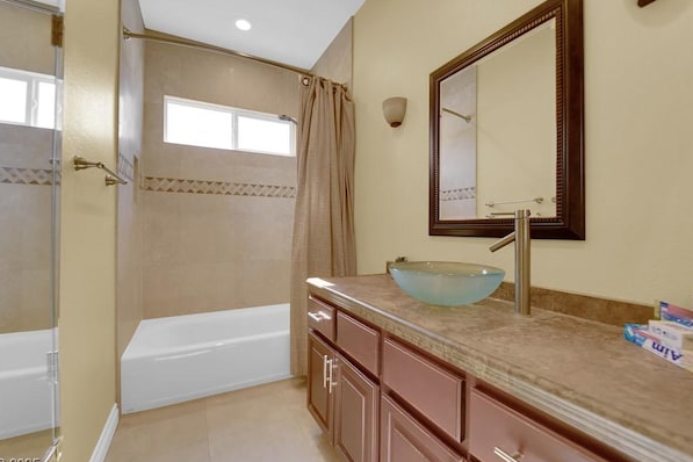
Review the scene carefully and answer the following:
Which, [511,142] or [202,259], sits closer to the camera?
[511,142]

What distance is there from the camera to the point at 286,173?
3.02 metres

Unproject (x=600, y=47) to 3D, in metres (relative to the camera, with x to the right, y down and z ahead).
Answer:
(0.75, -0.55, 0.87)

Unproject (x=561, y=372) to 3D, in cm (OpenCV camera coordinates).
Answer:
(39, 25, 53)

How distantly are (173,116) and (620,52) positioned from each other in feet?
9.80

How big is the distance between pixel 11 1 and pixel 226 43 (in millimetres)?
2079

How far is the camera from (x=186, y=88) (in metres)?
2.58

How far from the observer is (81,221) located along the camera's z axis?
1.19 metres

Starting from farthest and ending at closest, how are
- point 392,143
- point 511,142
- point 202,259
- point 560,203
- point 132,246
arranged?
1. point 202,259
2. point 132,246
3. point 392,143
4. point 511,142
5. point 560,203

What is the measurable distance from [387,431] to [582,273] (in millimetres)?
785

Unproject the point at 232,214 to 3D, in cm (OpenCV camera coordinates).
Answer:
(-108, -16, 278)

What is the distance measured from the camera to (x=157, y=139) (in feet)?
8.19

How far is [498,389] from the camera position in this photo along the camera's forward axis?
593 millimetres

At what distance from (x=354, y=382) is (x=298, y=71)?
2.01 metres

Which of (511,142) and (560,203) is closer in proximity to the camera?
(560,203)

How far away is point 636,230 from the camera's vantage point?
2.62ft

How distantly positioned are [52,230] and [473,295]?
54.0 inches

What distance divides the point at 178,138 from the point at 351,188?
5.61ft

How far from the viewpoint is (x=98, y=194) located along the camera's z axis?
1.37m

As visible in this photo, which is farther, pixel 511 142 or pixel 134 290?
pixel 134 290

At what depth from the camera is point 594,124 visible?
0.88m

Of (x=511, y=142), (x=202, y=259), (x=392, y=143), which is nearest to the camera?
(x=511, y=142)

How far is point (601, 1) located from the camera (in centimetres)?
86
